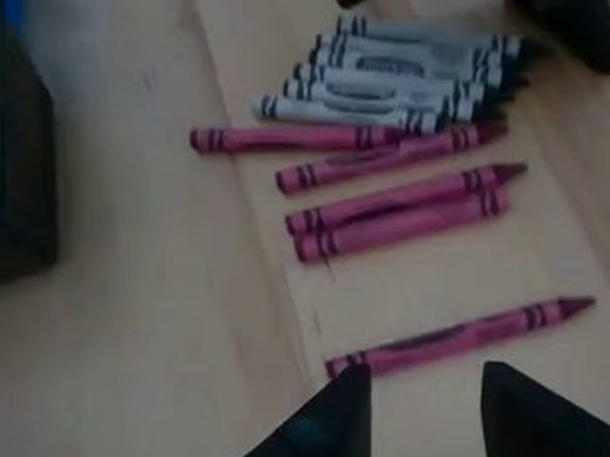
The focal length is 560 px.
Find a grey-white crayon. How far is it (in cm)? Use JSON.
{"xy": [322, 110], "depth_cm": 22.6}
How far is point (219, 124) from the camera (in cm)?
23.8
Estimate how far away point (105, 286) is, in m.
0.213
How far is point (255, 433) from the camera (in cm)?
18.6
